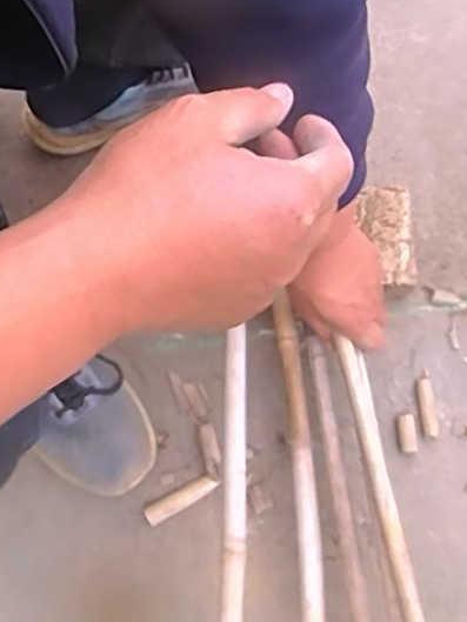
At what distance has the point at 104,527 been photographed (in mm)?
703

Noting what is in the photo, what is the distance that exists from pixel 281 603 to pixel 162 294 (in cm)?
51.0

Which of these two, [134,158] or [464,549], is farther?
[464,549]

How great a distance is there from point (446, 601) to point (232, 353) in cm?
32.5

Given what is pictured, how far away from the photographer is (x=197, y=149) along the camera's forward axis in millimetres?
249

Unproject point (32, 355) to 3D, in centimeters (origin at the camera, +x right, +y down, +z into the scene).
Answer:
(-6.9, 1.5, 23.8)

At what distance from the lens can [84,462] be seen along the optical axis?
2.186 ft

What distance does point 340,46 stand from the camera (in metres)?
0.39

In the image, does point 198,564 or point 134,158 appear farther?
point 198,564

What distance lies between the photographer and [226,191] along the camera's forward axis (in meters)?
0.24

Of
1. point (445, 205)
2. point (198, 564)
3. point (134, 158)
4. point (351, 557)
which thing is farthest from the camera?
point (445, 205)

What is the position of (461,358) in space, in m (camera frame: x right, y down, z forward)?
(0.241, 0.048, 0.732)

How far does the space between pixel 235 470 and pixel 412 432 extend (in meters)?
0.23

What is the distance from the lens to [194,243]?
249 millimetres

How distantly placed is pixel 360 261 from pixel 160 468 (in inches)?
11.73

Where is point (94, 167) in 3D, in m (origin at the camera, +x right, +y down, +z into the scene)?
(-0.053, -0.055, 0.257)

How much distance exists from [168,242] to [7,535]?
21.55 inches

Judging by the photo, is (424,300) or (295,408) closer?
(295,408)

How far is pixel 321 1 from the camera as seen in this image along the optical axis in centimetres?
35.6

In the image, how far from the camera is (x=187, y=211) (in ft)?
0.80

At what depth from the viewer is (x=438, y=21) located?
2.776 ft

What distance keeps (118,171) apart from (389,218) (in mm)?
521

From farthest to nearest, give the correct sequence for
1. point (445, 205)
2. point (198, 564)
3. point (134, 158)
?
point (445, 205), point (198, 564), point (134, 158)
